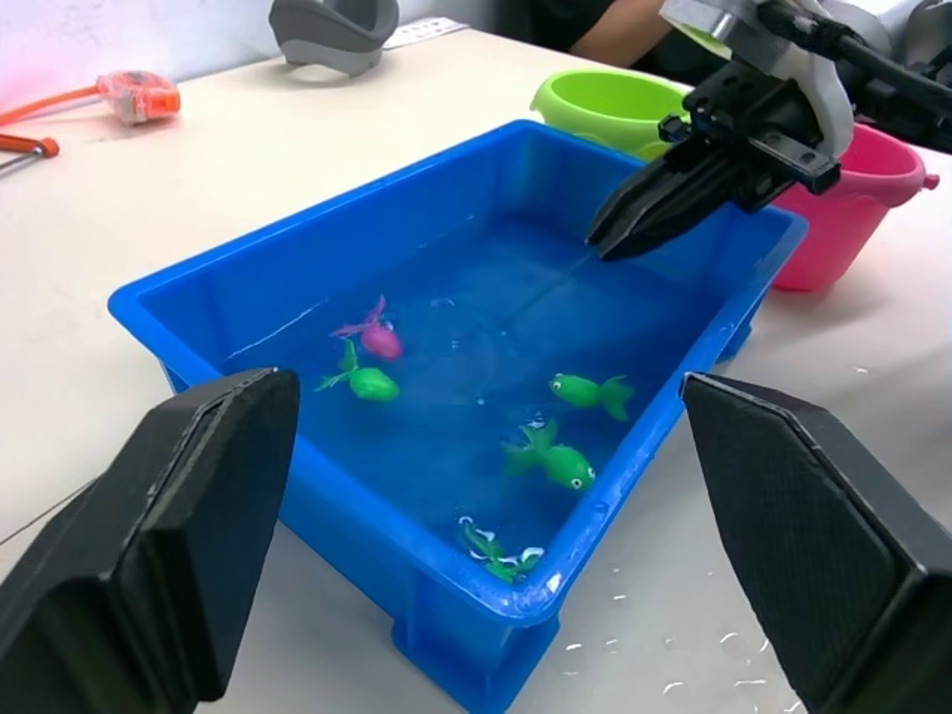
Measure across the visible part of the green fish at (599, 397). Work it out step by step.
True size ≈ 3.5 cm
Endpoints: (558, 396), (628, 398)
Size in the image = √((628 - 558)² + (398 - 396)²) = 70 px
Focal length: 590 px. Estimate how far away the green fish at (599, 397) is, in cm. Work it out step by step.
Distance = focal length × true size / size in the image = 590 × 3.5 / 70 = 29.5 cm
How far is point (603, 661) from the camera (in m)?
0.222
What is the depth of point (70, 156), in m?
0.506
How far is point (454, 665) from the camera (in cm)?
20.1
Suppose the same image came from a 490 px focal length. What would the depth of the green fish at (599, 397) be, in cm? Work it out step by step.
Distance = focal length × true size / size in the image = 490 × 3.5 / 70 = 24.5 cm
